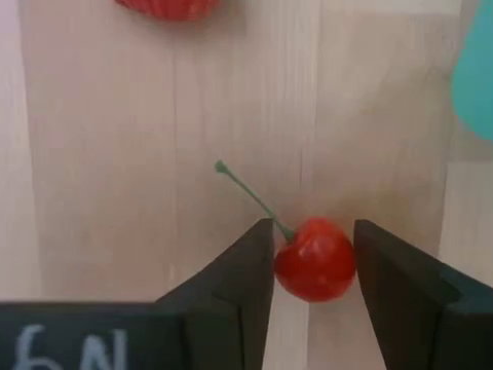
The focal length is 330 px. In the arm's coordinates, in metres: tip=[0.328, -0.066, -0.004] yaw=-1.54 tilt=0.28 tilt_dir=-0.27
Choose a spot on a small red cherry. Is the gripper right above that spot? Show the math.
Small red cherry: pixel (314, 259)
Where the gripper would land: (308, 239)
Gap right in the picture ≈ 0.001 m
Gap up in the picture ≈ -0.004 m
Picture right, in the arm's axes = (cos(yaw), sin(yaw)) = (cos(-1.54), sin(-1.54)) = (0.031, -1.000)
Picture up, in the arm's axes = (-sin(yaw), cos(yaw)) = (1.000, 0.031)
Move = gap right · picture right + gap up · picture up = 0.001 · (0.031, -1.000) + (-0.004) · (1.000, 0.031) = (-0.004, -0.001) m
Target = tip + move = (0.328, -0.066) + (-0.004, -0.001) = (0.324, -0.067) m
Distance to move = √((-0.004)² + (-0.001)²) = 0.004 m
Lined up (within 0.02 m)? 0.004 < 0.02, so yes
